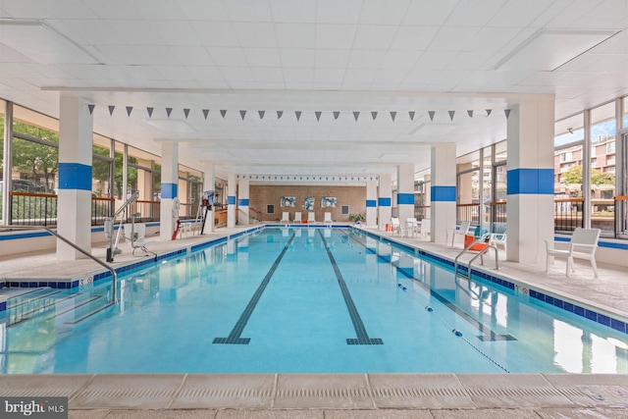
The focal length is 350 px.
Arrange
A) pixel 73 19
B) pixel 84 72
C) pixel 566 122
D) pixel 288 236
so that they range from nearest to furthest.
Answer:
pixel 73 19
pixel 84 72
pixel 566 122
pixel 288 236

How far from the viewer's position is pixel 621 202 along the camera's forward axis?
604 centimetres

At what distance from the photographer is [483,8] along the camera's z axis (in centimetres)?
325

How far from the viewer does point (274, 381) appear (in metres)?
1.84

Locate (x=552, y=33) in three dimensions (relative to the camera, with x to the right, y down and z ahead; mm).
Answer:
(2504, -1841, 3625)

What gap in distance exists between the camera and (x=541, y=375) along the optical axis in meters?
1.90

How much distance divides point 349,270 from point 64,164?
5.11 metres

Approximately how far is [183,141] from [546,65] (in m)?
8.49

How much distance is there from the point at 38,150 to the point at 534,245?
10.2 meters

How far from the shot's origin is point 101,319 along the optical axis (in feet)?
10.6

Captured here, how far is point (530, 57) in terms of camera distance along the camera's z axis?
13.7 feet

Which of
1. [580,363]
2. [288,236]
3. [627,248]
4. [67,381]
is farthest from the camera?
[288,236]

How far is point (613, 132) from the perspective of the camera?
20.4 feet

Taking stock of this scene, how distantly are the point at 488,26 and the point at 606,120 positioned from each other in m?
4.95

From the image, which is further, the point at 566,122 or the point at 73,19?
the point at 566,122

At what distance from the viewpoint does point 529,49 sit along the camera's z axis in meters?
3.98

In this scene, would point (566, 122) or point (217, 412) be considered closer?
point (217, 412)

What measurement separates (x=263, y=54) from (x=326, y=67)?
856mm

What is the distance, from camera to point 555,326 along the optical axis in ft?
10.5

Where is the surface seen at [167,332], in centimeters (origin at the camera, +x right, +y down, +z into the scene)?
(-125, 104, 294)

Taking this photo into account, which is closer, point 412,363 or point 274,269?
point 412,363

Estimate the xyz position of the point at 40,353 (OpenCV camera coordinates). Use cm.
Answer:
(-192, 101, 243)

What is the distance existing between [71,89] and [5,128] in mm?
2114
